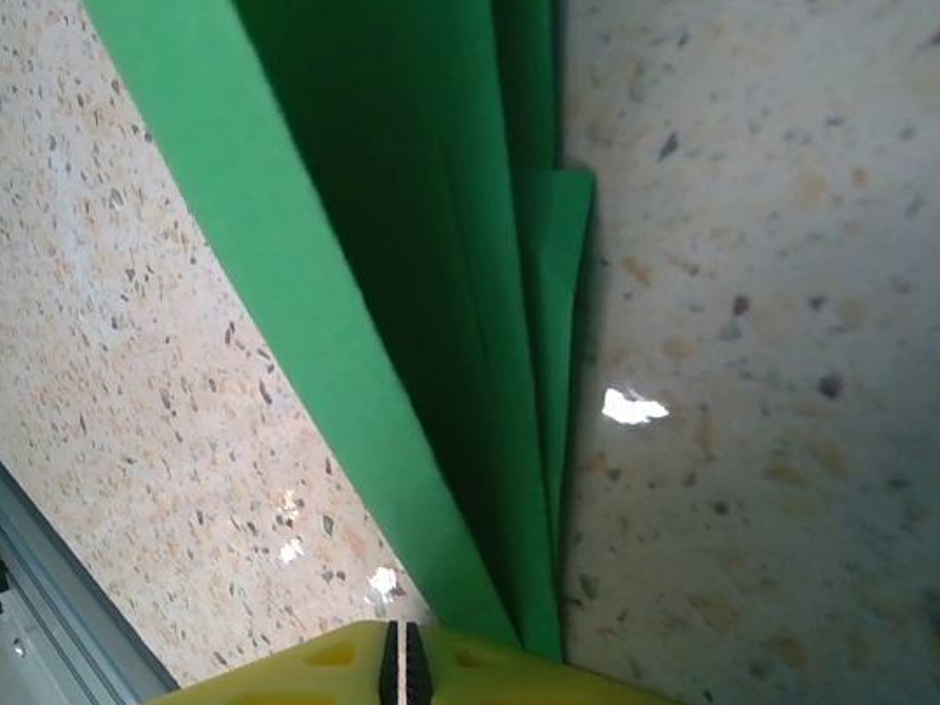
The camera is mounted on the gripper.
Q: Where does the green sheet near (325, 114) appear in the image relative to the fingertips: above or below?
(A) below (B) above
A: B
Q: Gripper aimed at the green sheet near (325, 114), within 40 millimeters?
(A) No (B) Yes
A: A
